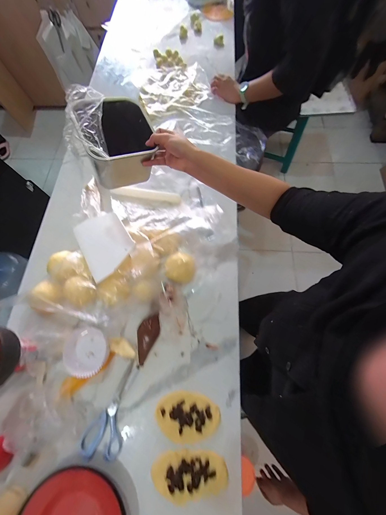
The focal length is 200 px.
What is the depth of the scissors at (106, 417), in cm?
44.2
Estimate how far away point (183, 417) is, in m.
0.43
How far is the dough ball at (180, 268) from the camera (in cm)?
51.6
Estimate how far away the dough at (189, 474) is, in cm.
40.2
